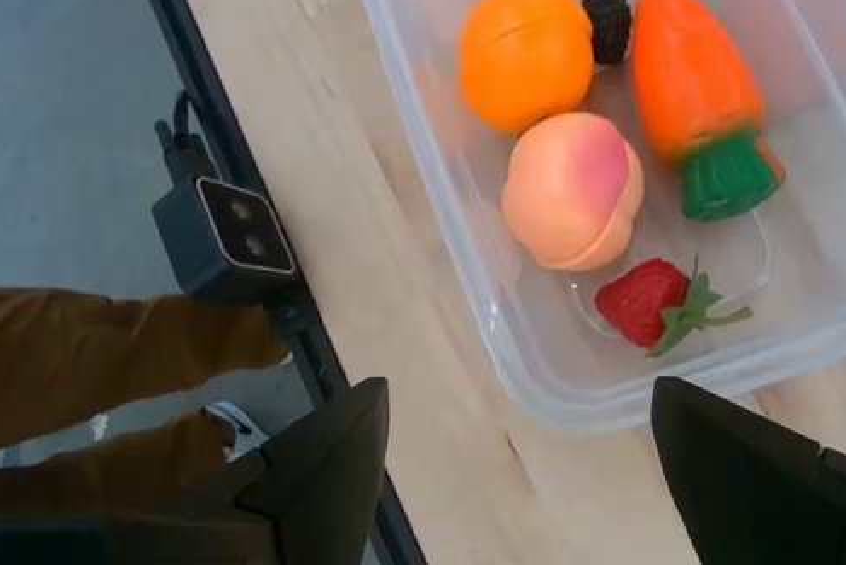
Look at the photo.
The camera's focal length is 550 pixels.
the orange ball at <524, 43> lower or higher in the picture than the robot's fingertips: higher
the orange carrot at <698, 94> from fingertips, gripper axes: right: 7 cm, up: 6 cm, forward: 11 cm
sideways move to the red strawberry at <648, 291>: right: 5 cm
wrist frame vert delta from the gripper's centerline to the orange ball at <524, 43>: up: 7 cm
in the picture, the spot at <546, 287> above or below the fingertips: above
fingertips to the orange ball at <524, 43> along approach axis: 12 cm
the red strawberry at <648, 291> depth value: 20 cm
